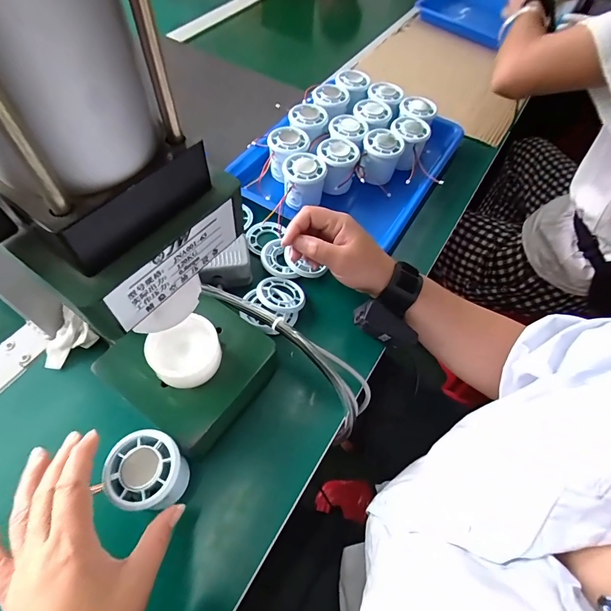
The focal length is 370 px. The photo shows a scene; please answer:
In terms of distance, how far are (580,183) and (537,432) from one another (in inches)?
24.58

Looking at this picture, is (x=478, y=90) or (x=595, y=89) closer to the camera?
(x=595, y=89)

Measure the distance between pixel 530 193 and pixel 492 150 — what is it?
47.2 cm

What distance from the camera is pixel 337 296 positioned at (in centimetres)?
45.2

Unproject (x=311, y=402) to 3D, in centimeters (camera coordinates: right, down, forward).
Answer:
(0.7, 10.7, 41.2)

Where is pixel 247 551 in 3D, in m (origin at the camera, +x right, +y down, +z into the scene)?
(-0.053, 0.227, 0.344)

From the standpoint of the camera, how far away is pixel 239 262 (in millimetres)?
431

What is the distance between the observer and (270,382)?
1.340ft

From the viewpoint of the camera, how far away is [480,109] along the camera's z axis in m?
0.796

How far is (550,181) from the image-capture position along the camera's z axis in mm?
1011

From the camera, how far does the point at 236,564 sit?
336mm

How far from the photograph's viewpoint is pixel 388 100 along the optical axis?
0.600 metres

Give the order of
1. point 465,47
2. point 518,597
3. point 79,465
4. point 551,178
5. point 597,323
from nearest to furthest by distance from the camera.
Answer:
point 518,597 → point 79,465 → point 597,323 → point 465,47 → point 551,178

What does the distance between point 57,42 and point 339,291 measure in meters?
0.363

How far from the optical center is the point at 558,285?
2.450ft

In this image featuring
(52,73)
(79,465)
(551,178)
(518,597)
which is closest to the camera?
(52,73)

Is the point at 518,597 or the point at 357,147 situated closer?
the point at 518,597

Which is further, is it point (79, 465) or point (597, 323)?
point (597, 323)

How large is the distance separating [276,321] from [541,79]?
515 mm

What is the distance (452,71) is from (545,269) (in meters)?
0.571

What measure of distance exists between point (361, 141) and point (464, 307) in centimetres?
27.9

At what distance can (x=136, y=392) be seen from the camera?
32.2cm

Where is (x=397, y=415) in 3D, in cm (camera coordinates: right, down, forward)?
(14.5, 17.5, 59.3)
